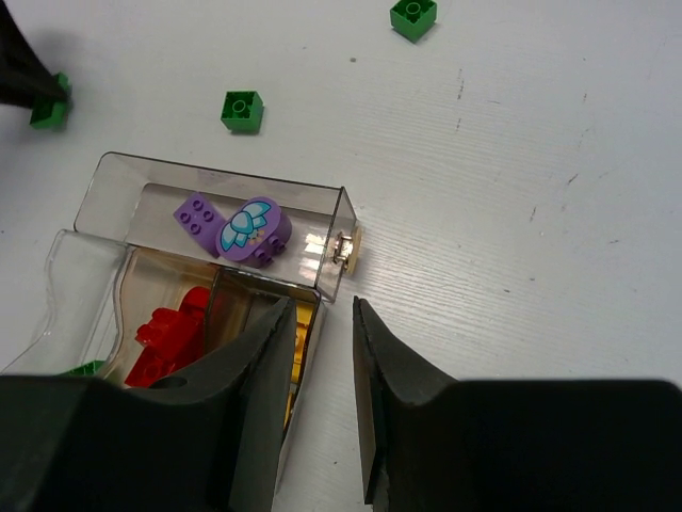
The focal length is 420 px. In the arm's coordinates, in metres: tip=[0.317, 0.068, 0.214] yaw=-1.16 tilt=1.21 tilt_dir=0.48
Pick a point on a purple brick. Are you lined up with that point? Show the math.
Purple brick: at (203, 221)
Going straight down, the gripper lands at: (379, 358)
Gap right in the image ~ -0.154 m
Gap up in the image ~ 0.119 m
Image right, in the arm's axes = (cos(yaw), sin(yaw)) = (cos(-1.16), sin(-1.16)) = (0.399, -0.917)
Image up, in the arm's axes = (-sin(yaw), cos(yaw)) = (0.917, 0.399)
Move = gap right * image right + gap up * image up = -0.154 * (0.399, -0.917) + 0.119 * (0.917, 0.399) = (0.048, 0.189) m
New position = tip + move = (0.317, 0.068) + (0.048, 0.189) = (0.365, 0.257) m
Length of the move = sqrt(0.048**2 + 0.189**2) = 0.195 m
Lined up (within 0.02 m)? 0.195 >= 0.02, so no
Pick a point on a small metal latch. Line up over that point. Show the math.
Small metal latch: at (346, 250)
Going straight down, the gripper lands at: (379, 358)
Gap right in the image ~ -0.019 m
Gap up in the image ~ 0.078 m
Image right, in the arm's axes = (cos(yaw), sin(yaw)) = (cos(-1.16), sin(-1.16)) = (0.399, -0.917)
Image up, in the arm's axes = (-sin(yaw), cos(yaw)) = (0.917, 0.399)
Move = gap right * image right + gap up * image up = -0.019 * (0.399, -0.917) + 0.078 * (0.917, 0.399) = (0.064, 0.049) m
New position = tip + move = (0.317, 0.068) + (0.064, 0.049) = (0.381, 0.117) m
Length of the move = sqrt(0.064**2 + 0.049**2) = 0.081 m
Already lined up (within 0.02 m)? 0.081 >= 0.02, so no
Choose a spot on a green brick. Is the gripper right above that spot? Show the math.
Green brick: at (242, 109)
Going straight down, the gripper lands at: (379, 358)
Gap right in the image ~ -0.123 m
Gap up in the image ~ 0.231 m
Image right, in the arm's axes = (cos(yaw), sin(yaw)) = (cos(-1.16), sin(-1.16)) = (0.399, -0.917)
Image up, in the arm's axes = (-sin(yaw), cos(yaw)) = (0.917, 0.399)
Move = gap right * image right + gap up * image up = -0.123 * (0.399, -0.917) + 0.231 * (0.917, 0.399) = (0.163, 0.205) m
New position = tip + move = (0.317, 0.068) + (0.163, 0.205) = (0.480, 0.273) m
Length of the move = sqrt(0.163**2 + 0.205**2) = 0.262 m
Lined up (within 0.02 m)? 0.262 >= 0.02, so no
